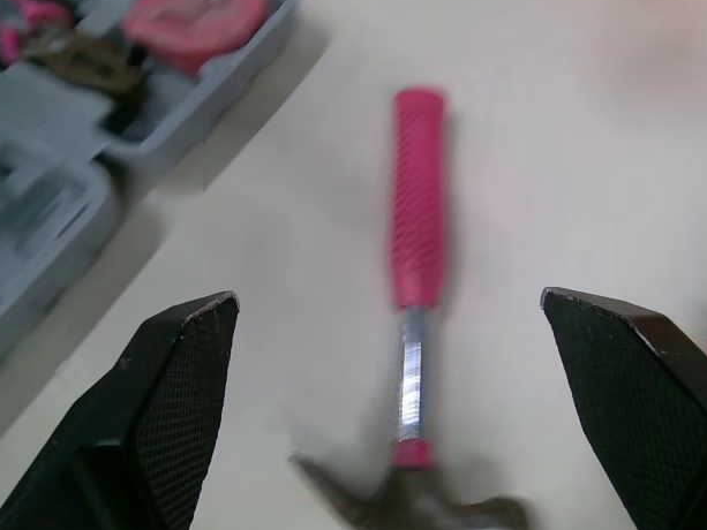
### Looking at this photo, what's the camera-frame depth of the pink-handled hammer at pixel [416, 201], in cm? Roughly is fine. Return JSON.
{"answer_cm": 17}

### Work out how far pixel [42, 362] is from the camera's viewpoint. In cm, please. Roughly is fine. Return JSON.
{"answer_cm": 15}

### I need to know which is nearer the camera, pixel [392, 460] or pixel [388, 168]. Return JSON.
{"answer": "pixel [392, 460]"}

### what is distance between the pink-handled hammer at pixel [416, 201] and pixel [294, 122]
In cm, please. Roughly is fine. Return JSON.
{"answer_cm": 7}

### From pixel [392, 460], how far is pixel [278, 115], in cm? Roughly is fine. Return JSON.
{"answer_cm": 15}

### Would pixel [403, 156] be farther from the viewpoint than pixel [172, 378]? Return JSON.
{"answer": true}

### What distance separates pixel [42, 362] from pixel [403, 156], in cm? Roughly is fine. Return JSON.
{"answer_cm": 15}

